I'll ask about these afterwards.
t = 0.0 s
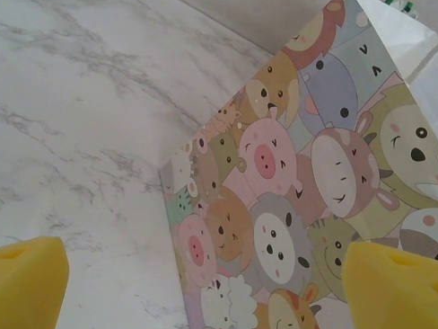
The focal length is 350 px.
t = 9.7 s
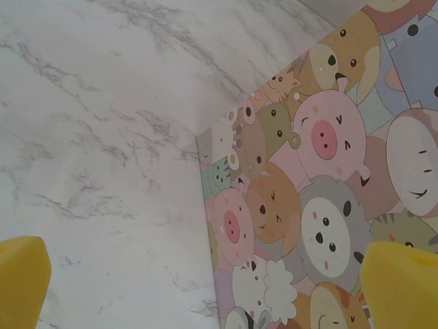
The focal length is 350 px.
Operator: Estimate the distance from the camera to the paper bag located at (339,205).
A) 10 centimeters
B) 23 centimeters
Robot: B
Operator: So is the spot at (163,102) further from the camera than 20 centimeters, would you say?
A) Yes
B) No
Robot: A
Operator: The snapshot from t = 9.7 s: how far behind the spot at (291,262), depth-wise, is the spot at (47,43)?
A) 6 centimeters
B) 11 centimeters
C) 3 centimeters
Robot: A
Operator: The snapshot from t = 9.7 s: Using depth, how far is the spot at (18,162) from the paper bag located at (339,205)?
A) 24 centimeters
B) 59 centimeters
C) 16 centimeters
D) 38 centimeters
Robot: A
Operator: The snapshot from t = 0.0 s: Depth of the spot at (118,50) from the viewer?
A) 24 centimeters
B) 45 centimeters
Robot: B
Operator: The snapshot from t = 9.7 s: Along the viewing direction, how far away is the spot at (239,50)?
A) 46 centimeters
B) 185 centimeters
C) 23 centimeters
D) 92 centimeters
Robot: A
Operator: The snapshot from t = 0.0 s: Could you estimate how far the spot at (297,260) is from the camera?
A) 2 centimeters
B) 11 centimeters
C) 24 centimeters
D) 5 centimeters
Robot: C
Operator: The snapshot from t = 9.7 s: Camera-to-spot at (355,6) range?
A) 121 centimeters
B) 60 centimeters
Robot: B
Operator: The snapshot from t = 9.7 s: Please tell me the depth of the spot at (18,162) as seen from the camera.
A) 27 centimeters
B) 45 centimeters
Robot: A
